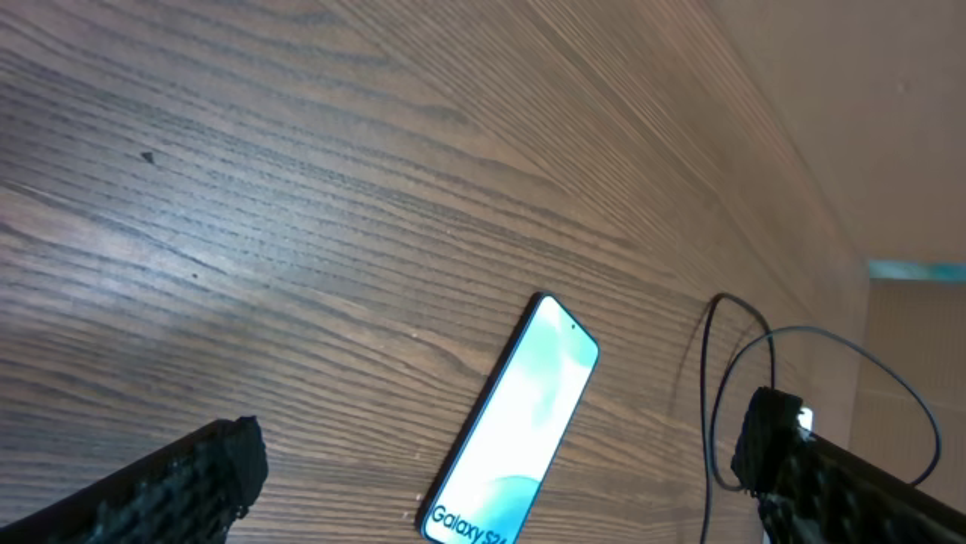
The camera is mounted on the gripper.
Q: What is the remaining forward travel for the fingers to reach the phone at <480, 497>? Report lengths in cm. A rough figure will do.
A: 12 cm
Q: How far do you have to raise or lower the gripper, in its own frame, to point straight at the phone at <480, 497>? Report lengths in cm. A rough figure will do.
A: down 17 cm
